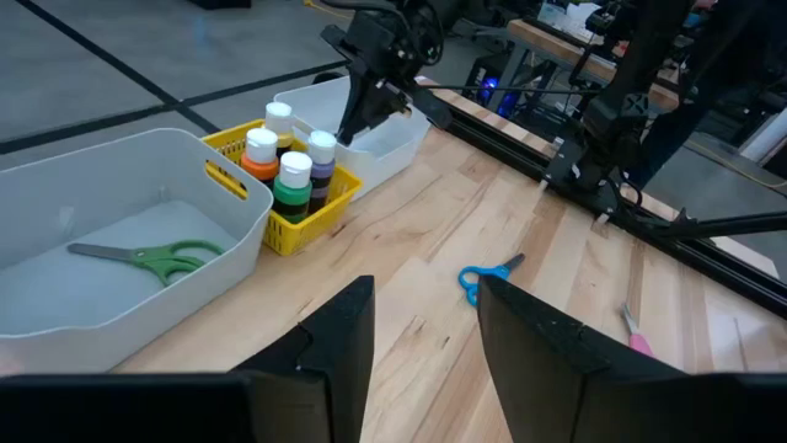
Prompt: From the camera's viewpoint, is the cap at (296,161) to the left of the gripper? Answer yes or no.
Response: Yes.

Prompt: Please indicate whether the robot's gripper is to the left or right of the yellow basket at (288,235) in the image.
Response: Right.

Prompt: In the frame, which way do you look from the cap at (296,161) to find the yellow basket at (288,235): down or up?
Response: Down.

